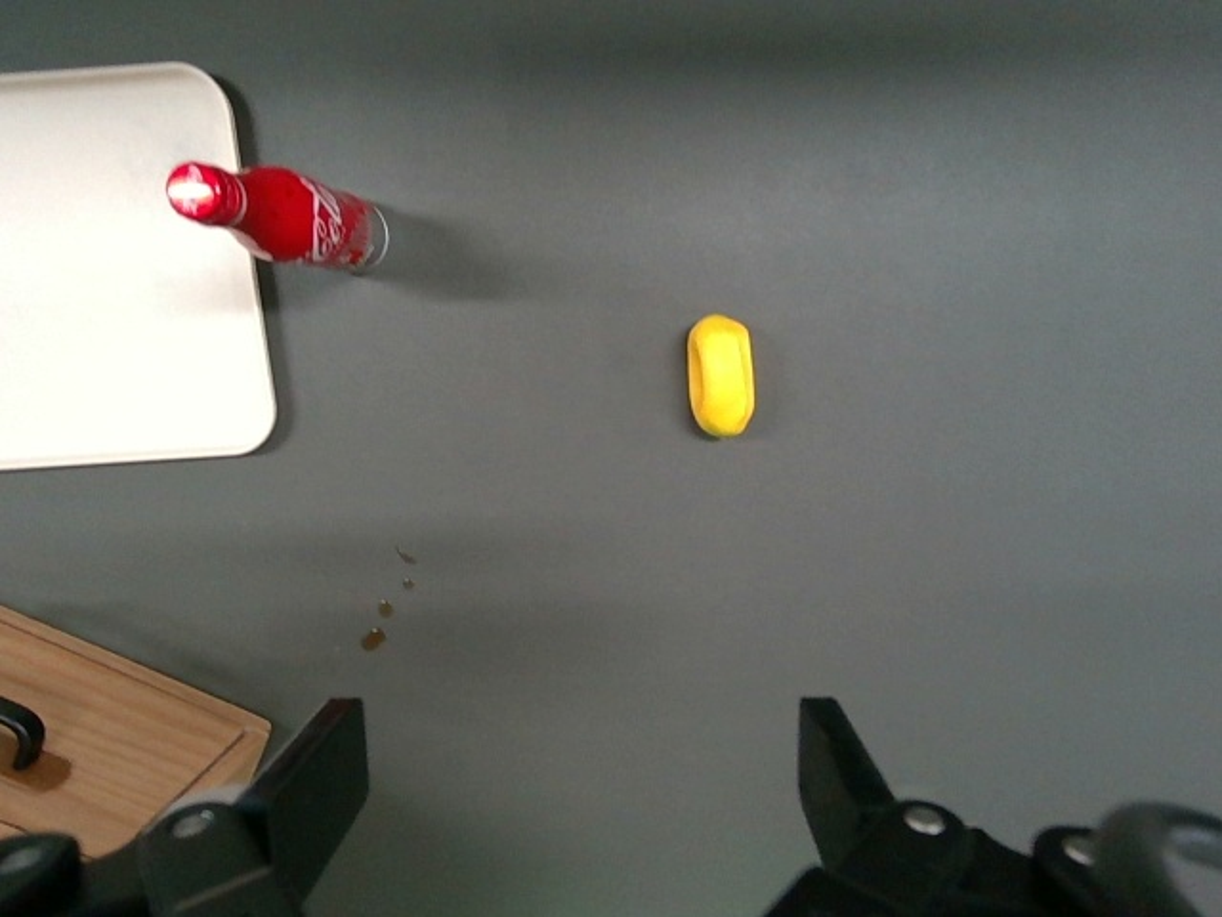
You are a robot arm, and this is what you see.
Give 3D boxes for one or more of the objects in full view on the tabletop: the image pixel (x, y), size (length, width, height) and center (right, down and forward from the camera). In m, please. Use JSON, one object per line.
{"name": "red bottle", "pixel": [277, 213], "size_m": [0.046, 0.046, 0.185], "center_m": [-0.175, -0.135, 0.426]}

